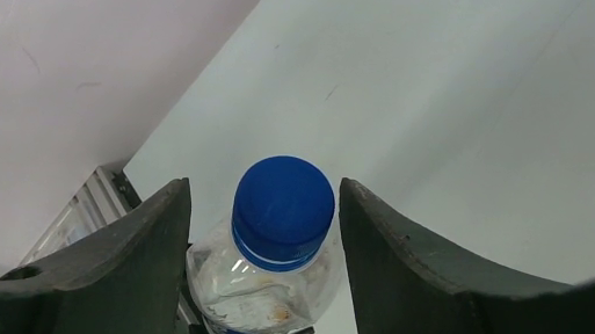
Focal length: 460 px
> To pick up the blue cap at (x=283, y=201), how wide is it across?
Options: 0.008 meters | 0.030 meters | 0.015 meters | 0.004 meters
0.030 meters
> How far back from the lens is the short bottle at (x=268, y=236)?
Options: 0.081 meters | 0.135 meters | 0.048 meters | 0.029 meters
0.135 meters
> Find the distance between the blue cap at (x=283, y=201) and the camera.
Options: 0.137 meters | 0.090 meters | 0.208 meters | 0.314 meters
0.137 meters
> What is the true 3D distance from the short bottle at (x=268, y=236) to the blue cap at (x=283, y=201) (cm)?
1.1 centimeters.
